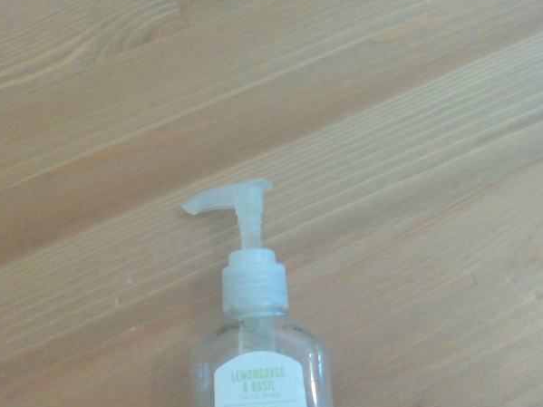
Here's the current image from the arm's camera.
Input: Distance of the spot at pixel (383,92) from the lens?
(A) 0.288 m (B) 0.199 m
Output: A
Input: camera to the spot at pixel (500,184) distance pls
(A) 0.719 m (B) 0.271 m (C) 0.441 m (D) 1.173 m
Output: B
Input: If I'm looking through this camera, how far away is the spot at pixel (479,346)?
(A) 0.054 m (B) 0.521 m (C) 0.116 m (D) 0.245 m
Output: D
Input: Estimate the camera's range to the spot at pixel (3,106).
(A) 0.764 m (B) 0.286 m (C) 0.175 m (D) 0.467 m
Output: B
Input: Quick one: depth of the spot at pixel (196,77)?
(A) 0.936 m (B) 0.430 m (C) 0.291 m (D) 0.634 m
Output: C
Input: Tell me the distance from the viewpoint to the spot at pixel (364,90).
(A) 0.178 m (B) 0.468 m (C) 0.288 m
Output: C
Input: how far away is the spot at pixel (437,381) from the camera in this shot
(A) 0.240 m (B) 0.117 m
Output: A
